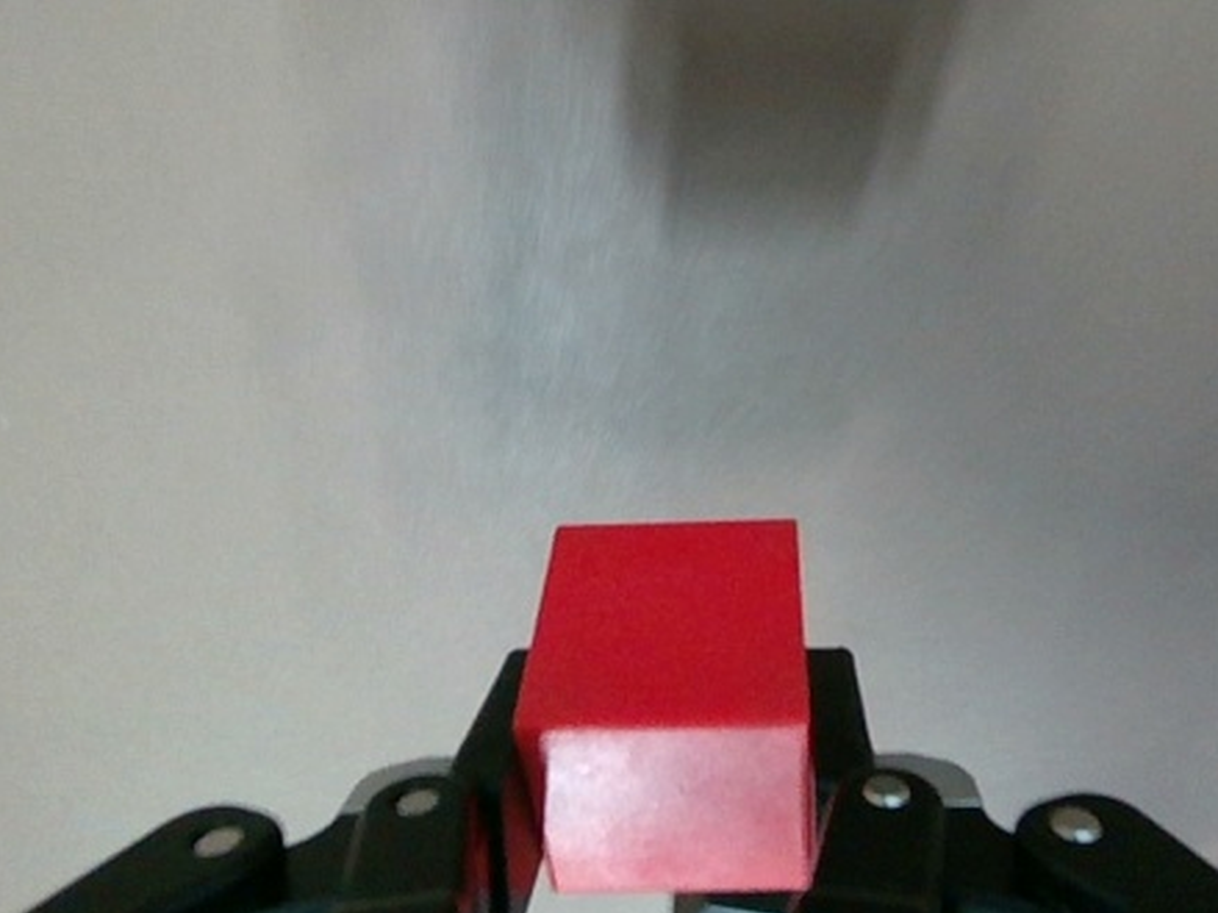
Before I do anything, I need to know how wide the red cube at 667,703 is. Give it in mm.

37 millimeters

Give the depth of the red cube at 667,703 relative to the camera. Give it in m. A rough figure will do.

0.14 meters

